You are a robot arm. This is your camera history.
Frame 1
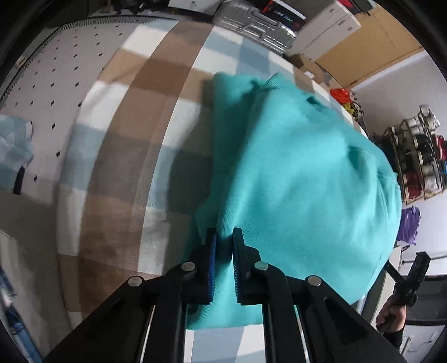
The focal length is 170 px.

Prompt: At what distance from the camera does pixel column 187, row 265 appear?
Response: 7.4 centimeters

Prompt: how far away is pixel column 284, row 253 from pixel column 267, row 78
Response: 19.9 centimeters

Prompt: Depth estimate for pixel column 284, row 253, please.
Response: 13.0 centimeters

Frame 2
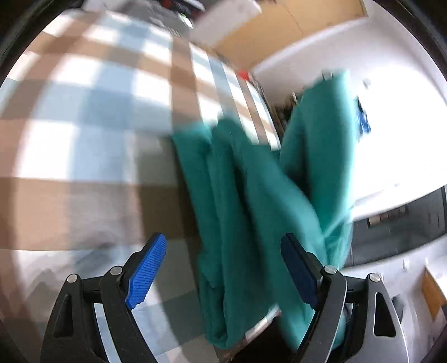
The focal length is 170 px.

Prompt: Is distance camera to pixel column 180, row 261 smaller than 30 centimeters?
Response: yes

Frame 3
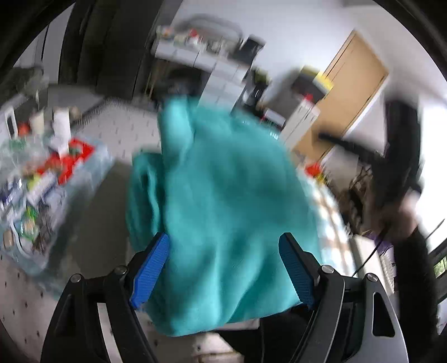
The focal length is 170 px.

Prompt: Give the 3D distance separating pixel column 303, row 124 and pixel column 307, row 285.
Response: 173.5 centimeters

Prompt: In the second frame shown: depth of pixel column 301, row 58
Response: 139.1 centimeters

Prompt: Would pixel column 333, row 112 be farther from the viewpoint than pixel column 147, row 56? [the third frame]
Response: yes

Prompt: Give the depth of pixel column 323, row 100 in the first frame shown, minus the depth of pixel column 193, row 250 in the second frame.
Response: 6.1 centimeters

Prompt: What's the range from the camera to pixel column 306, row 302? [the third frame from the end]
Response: 5.7 centimeters

